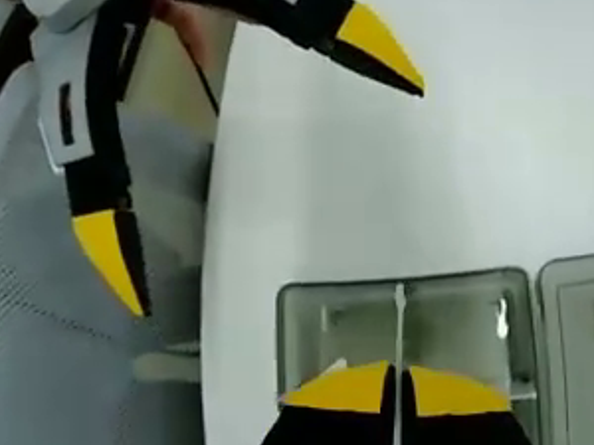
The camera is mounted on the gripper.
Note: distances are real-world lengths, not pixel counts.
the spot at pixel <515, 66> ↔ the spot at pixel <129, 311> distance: 30.9 centimetres.
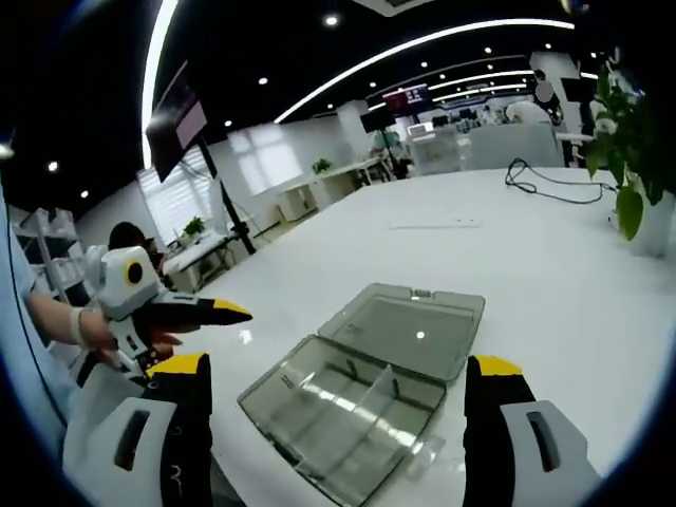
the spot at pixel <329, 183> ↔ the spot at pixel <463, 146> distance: 256.7 centimetres.
